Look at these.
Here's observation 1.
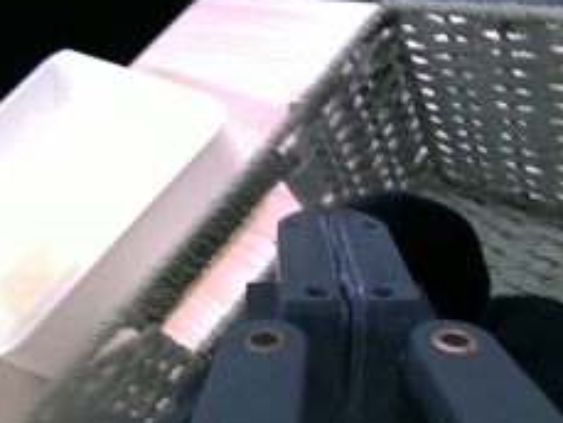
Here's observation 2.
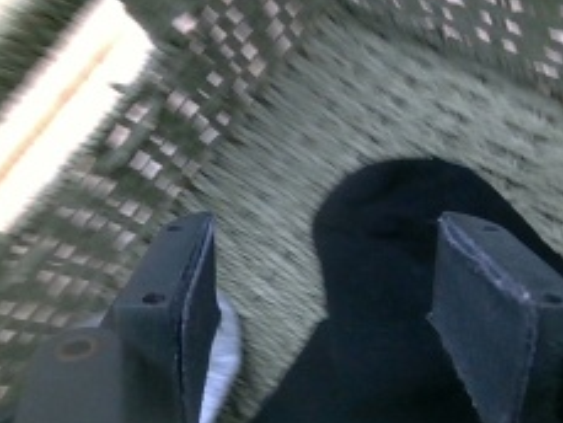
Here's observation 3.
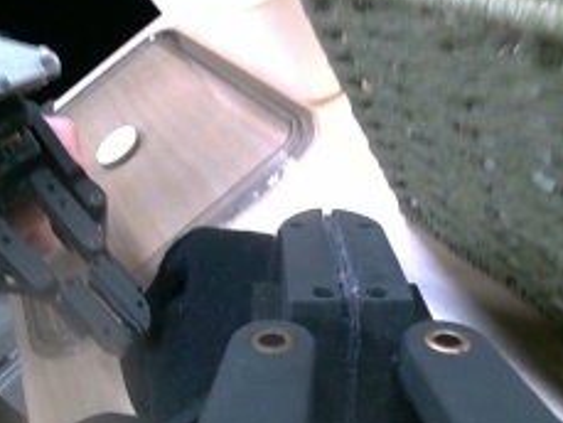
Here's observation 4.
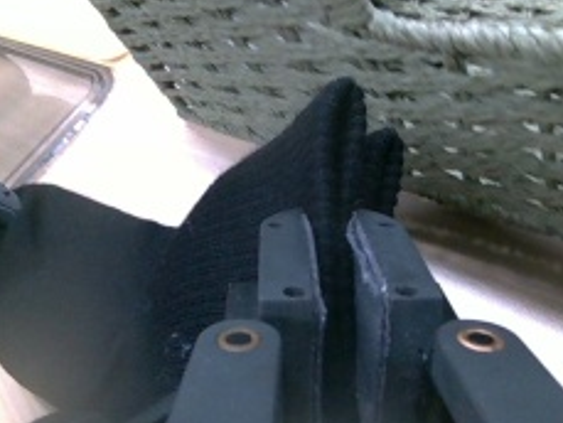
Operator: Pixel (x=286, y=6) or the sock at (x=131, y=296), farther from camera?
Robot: sock at (x=131, y=296)
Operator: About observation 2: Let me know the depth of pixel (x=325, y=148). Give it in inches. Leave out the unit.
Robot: 8.7
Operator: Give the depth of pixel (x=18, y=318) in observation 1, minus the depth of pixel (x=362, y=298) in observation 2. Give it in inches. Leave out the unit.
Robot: 7.1
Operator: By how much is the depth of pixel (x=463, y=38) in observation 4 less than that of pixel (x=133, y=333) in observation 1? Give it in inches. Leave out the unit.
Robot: 3.2
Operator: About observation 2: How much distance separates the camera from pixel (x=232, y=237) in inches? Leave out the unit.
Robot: 8.6
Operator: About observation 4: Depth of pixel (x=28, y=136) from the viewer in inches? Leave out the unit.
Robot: 13.8
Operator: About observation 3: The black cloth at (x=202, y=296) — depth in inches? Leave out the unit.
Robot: 8.2
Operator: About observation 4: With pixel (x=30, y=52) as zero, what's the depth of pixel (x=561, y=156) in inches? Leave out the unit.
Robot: -12.0
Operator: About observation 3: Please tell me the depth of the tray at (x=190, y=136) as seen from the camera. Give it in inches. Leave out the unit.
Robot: 14.4
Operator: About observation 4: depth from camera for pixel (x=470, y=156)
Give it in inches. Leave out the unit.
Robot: 5.9
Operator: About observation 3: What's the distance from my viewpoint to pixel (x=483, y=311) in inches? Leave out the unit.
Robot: 7.4
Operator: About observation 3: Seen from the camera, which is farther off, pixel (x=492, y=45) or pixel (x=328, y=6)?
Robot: pixel (x=328, y=6)
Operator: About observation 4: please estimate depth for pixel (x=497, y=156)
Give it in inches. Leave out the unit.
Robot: 5.6
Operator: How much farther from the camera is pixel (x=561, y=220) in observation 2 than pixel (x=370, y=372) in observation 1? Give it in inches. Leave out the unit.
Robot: 4.1
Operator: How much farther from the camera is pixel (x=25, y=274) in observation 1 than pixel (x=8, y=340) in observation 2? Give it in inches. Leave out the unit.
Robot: 9.0
